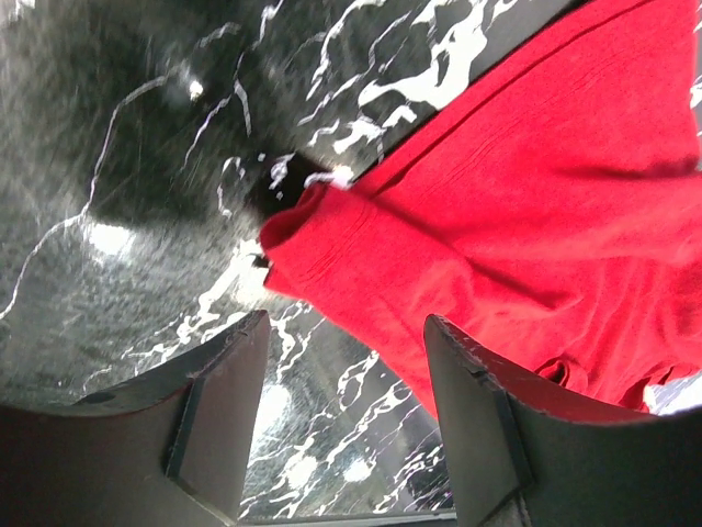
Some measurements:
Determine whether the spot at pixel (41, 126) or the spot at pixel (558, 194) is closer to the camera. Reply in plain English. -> Measured from the camera, the closer of the spot at pixel (41, 126) and the spot at pixel (558, 194) is the spot at pixel (41, 126).
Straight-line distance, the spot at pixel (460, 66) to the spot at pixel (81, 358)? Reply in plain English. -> Going straight from the spot at pixel (460, 66) to the spot at pixel (81, 358) covers 7.5 inches.
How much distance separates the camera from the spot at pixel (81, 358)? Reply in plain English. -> The depth of the spot at pixel (81, 358) is 6.6 inches.
